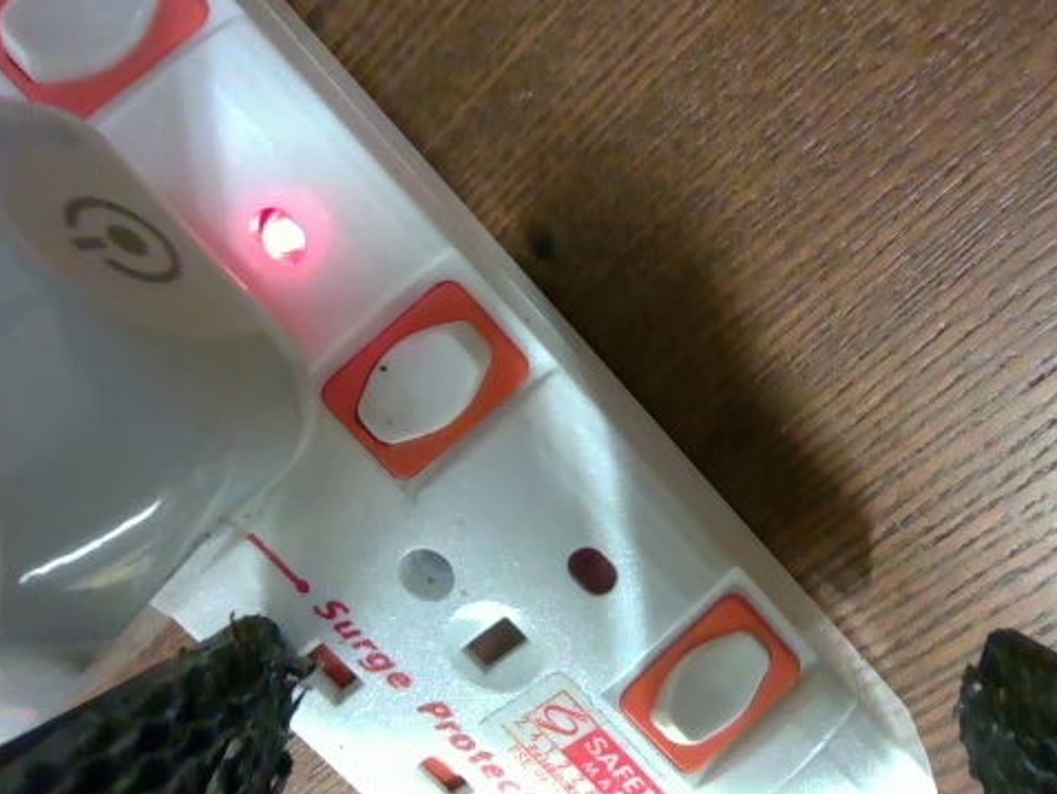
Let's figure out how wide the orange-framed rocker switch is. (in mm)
22

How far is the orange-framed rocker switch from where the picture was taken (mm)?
87

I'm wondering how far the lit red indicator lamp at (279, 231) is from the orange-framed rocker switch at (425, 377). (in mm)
24

